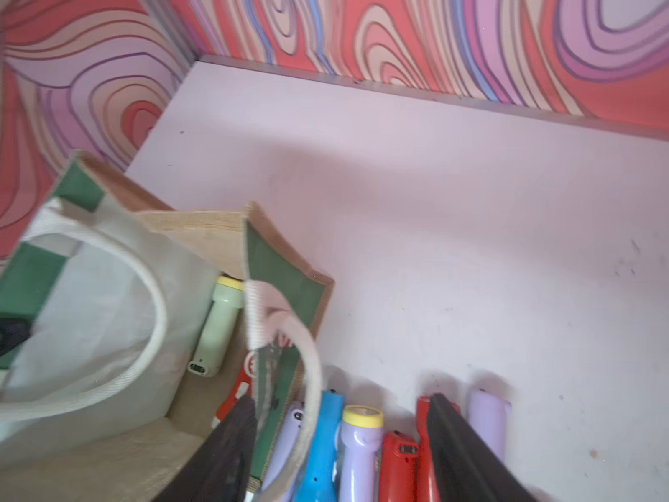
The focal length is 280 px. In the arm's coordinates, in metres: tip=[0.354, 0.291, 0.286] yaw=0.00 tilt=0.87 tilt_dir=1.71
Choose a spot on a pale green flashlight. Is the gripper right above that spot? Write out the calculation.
Pale green flashlight: at (216, 331)
Spot straight below the gripper: (381, 387)
Offset right in the image ≈ -0.215 m
Offset up in the image ≈ 0.063 m
Image right, in the arm's axes = (cos(yaw), sin(yaw)) = (cos(0.00), sin(0.00)) = (1.000, 0.000)
Image up, in the arm's axes = (-sin(yaw), cos(yaw)) = (0.000, 1.000)
Move = offset right · image right + offset up · image up = -0.215 · (1.000, 0.000) + 0.063 · (0.000, 1.000) = (-0.215, 0.063) m
Goal = tip + move = (0.354, 0.291) + (-0.215, 0.063) = (0.139, 0.354) m
Distance to move = √((-0.215)² + 0.063²) = 0.224 m
Lined up (within 0.02 m)? 0.224 ≥ 0.02, so no
